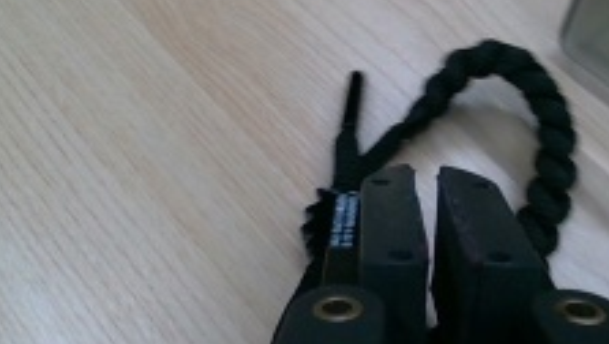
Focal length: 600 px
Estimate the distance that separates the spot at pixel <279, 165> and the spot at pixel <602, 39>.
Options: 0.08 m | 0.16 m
0.08 m
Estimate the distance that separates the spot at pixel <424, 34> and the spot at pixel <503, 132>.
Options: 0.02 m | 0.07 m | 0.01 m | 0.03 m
0.03 m
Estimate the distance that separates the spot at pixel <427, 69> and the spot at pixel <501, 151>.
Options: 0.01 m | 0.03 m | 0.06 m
0.03 m
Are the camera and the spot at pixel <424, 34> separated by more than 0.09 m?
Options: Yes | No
Yes
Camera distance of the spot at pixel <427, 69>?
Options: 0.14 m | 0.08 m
0.14 m
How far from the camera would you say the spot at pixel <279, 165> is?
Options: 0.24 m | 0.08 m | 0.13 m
0.13 m
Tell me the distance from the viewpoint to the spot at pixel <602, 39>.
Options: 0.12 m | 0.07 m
0.12 m
